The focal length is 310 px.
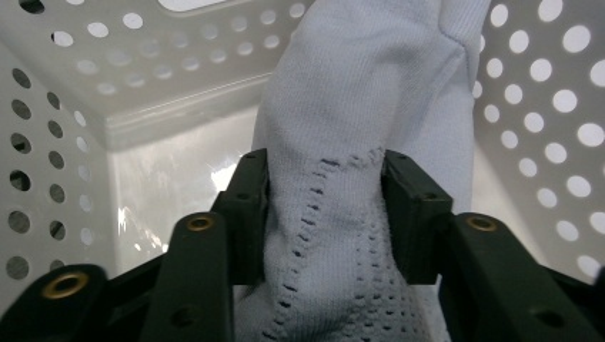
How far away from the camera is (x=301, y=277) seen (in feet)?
0.25

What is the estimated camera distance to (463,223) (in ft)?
0.23

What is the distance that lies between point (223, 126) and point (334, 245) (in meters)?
0.12

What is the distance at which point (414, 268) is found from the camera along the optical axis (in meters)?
0.08

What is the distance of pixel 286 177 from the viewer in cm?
9.1

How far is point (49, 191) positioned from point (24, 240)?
0.073ft

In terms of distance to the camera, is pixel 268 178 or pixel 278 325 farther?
pixel 268 178

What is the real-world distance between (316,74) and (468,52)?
68 millimetres

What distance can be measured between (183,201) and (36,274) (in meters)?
0.07

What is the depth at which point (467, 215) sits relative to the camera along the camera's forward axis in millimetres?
74

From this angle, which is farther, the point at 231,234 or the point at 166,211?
the point at 166,211

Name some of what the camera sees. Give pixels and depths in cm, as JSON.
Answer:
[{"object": "cloth", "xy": [371, 107], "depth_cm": 9.6}]

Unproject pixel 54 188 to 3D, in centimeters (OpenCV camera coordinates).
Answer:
(-9.6, 0.7, 11.9)

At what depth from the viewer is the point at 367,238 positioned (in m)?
0.08

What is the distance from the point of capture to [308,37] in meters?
0.10

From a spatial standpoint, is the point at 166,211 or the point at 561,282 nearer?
the point at 561,282

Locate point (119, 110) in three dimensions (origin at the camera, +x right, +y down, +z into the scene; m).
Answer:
(-0.099, -0.033, 0.167)

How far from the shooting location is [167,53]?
5.85 inches
